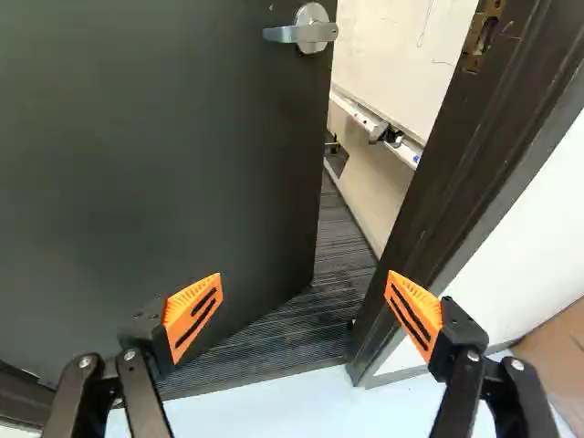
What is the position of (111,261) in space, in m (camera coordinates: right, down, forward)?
(-0.399, 0.071, 0.462)

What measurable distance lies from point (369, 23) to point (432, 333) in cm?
131.7

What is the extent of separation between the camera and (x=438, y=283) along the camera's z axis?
1.144ft

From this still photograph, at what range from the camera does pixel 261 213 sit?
2.141ft

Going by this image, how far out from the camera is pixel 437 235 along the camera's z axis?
31.4 centimetres

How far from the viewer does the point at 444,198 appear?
290mm

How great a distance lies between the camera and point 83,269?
0.434 m

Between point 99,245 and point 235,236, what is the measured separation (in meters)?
0.301

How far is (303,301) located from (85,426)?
1045 millimetres

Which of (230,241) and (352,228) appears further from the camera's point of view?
(352,228)

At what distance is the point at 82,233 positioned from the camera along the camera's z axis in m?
0.399

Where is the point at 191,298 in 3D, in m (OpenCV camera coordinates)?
(-0.071, 0.046, 0.143)

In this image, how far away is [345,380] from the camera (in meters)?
0.827

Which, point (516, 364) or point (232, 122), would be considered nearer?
point (516, 364)

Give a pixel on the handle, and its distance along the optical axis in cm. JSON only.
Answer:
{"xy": [311, 32], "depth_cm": 39.9}

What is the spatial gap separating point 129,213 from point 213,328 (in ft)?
1.881

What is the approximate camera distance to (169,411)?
75.2 cm

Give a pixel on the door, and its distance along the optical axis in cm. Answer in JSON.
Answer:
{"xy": [156, 173], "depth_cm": 42.6}

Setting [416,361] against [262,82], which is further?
[416,361]
